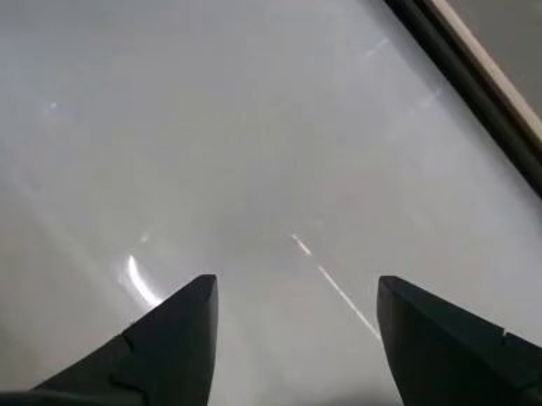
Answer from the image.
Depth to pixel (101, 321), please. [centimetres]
33.6 centimetres, roughly.
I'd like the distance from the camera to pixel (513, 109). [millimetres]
Close to 366 millimetres.
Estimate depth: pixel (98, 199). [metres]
Maybe 0.342 metres.
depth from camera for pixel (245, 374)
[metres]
Maybe 0.346 metres.
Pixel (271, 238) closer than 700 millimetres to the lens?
Yes.
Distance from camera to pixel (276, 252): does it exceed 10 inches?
Yes.
